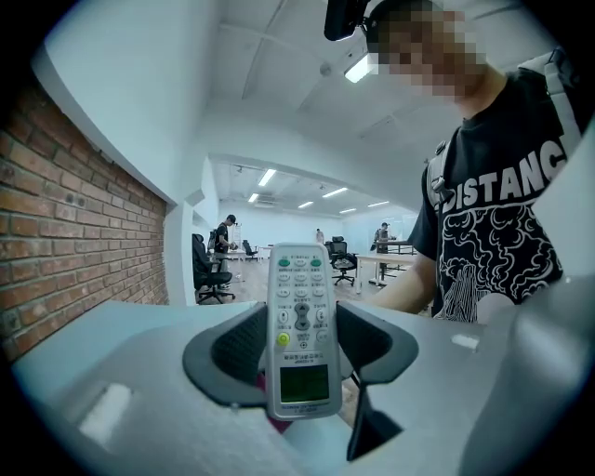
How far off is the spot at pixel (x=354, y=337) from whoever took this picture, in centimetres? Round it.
Approximately 7 centimetres.

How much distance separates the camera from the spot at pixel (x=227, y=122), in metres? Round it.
Close to 1.53 metres.

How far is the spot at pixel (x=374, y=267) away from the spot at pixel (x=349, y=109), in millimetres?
My estimate is 3787 millimetres.

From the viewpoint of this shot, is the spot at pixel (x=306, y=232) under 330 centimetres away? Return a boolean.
false

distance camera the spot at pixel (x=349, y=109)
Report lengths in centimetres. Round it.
Approximately 195 centimetres.

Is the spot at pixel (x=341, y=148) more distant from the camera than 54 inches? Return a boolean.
true

